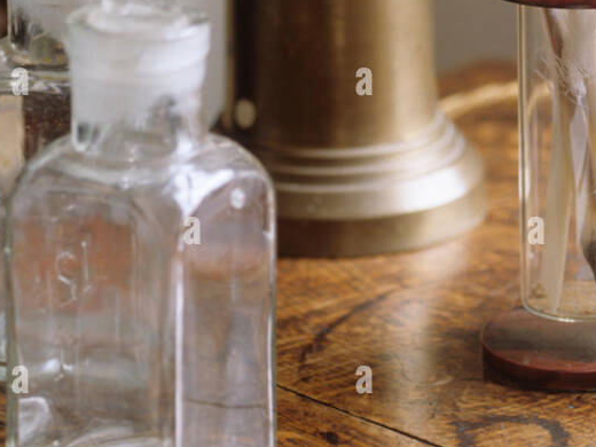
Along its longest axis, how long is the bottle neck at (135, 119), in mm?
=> 33 millimeters.
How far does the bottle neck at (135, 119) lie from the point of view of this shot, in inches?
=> 31.3 inches.
